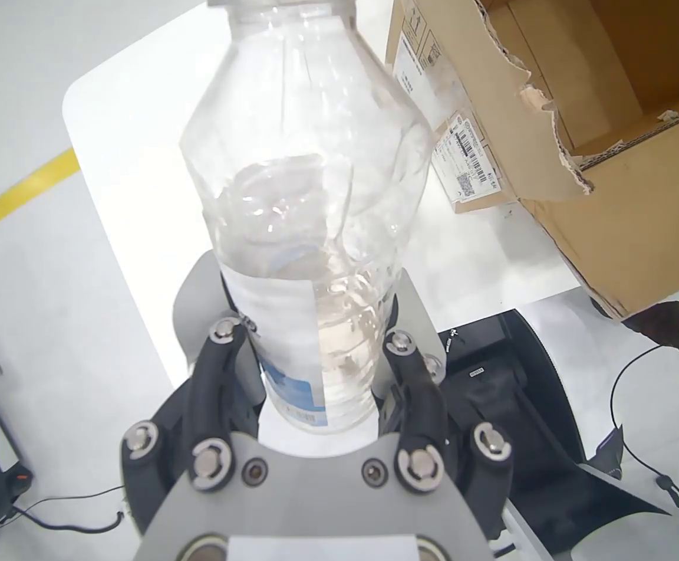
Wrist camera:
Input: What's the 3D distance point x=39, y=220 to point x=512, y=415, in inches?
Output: 73.5 in.
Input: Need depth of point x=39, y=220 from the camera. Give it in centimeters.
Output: 104.2 cm.
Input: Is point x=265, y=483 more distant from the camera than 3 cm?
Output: Yes.
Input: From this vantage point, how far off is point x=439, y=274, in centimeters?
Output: 43.0 cm.
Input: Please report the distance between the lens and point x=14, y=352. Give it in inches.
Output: 45.3 in.
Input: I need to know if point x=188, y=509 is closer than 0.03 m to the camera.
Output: No.
